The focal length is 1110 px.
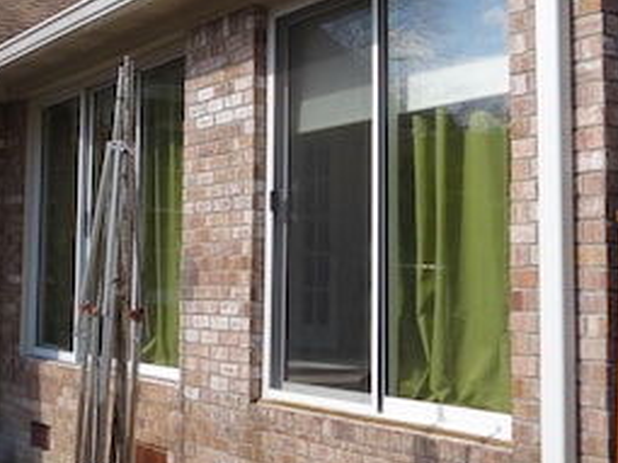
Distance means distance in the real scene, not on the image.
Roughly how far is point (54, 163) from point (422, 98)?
4125 millimetres

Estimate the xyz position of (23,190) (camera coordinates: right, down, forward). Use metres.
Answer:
(-2.21, -0.32, 8.44)

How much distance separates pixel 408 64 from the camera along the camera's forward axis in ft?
15.8

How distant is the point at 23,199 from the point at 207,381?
3.24 m

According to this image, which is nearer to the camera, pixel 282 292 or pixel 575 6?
pixel 575 6

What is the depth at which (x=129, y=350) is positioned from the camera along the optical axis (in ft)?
14.1

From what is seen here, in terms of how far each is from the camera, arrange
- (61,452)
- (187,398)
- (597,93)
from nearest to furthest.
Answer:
(597,93) → (187,398) → (61,452)

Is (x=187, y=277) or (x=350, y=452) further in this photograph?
(x=187, y=277)

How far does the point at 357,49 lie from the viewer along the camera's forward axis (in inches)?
201

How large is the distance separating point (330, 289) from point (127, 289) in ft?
4.11

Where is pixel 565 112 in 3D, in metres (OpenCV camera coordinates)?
(0.87, -0.41, 3.89)

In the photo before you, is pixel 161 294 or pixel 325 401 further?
pixel 161 294

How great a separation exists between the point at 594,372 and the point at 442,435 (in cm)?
86

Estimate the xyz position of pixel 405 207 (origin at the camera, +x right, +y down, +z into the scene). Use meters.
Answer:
(0.41, -0.11, 4.80)

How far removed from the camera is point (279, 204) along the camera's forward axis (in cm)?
554

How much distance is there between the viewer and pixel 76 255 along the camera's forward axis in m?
7.65

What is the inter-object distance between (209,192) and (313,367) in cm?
120

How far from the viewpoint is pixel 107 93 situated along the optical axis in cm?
737

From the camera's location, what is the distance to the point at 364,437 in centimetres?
479

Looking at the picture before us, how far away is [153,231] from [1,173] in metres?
2.49

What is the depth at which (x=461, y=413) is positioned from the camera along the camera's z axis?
4454 mm

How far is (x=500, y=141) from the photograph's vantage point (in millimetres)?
4329

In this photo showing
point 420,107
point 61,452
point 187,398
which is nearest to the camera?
point 420,107
